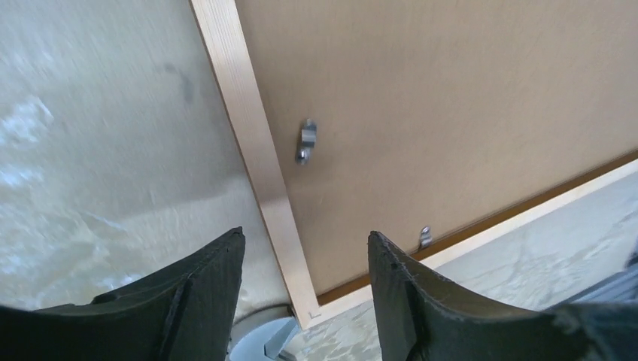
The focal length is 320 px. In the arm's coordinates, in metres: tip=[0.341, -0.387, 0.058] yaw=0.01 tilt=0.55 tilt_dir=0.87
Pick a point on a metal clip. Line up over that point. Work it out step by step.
Metal clip: at (308, 127)
Spot straight below the gripper: (291, 211)
Offset right in the image ≈ 0.012 m
Offset up in the image ≈ 0.043 m
Image right, in the arm's axes = (cos(yaw), sin(yaw)) = (cos(0.01), sin(0.01)) = (1.000, 0.010)
Image up, in the arm's axes = (-sin(yaw), cos(yaw)) = (-0.010, 1.000)
Move = offset right × image right + offset up × image up = 0.012 × (1.000, 0.010) + 0.043 × (-0.010, 1.000) = (0.012, 0.043) m
Goal = tip + move = (0.341, -0.387) + (0.012, 0.043) = (0.353, -0.344) m
Length of the move = √(0.012² + 0.043²) = 0.045 m
Lined up already (within 0.02 m)? 0.045 ≥ 0.02, so no
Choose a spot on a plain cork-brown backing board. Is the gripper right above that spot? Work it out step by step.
Plain cork-brown backing board: at (468, 97)
Spot straight below the gripper: (291, 211)
Offset right in the image ≈ 0.112 m
Offset up in the image ≈ 0.053 m
Image right, in the arm's axes = (cos(yaw), sin(yaw)) = (cos(0.01), sin(0.01)) = (1.000, 0.010)
Image up, in the arm's axes = (-sin(yaw), cos(yaw)) = (-0.010, 1.000)
Move = offset right × image right + offset up × image up = 0.112 × (1.000, 0.010) + 0.053 × (-0.010, 1.000) = (0.111, 0.054) m
Goal = tip + move = (0.341, -0.387) + (0.111, 0.054) = (0.452, -0.333) m
Length of the move = √(0.111² + 0.054²) = 0.123 m
Lined up (within 0.02 m)? 0.123 ≥ 0.02, so no
